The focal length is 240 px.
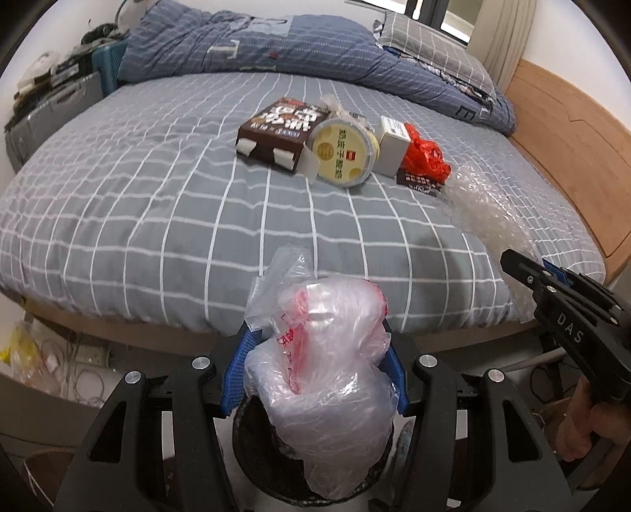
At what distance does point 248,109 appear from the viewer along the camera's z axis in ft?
1.401

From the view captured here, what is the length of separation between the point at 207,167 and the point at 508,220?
319 millimetres

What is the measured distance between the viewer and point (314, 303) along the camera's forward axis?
0.275 ft

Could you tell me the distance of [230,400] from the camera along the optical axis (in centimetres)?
6.5

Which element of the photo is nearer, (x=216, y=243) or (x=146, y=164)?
(x=216, y=243)

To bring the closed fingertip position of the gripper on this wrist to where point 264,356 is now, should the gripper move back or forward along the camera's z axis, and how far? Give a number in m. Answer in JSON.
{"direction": "back", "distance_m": 0.047}

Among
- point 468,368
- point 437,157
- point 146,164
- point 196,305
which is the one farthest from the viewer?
point 468,368

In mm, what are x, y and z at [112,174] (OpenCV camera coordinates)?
(-277, -116, 234)

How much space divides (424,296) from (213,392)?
22.4 cm

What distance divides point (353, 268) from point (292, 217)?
79 mm

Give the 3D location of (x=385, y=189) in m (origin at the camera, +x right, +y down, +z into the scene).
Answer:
(0.098, -0.093, 0.306)

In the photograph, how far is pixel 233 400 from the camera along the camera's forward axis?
0.068 meters

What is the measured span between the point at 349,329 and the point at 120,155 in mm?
406

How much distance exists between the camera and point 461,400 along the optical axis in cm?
5.9

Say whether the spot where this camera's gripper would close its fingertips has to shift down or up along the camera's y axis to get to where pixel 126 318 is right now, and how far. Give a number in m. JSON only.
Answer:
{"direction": "down", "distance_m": 0.030}

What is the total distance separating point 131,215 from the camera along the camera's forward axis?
0.209 meters

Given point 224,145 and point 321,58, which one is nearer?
point 224,145

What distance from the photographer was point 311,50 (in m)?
0.669

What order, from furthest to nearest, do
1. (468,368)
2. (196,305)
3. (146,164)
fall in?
(468,368)
(146,164)
(196,305)

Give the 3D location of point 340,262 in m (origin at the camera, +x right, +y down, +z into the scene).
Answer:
(0.026, 0.004, 0.224)

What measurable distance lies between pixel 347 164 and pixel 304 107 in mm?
161

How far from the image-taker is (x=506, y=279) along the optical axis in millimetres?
151

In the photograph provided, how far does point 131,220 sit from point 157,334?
175 millimetres

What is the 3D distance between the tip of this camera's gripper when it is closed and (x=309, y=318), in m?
0.052

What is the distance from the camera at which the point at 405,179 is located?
1.129 ft

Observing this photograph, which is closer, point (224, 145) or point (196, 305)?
point (196, 305)

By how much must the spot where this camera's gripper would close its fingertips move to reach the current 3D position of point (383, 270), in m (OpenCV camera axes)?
(0.068, -0.023, 0.097)
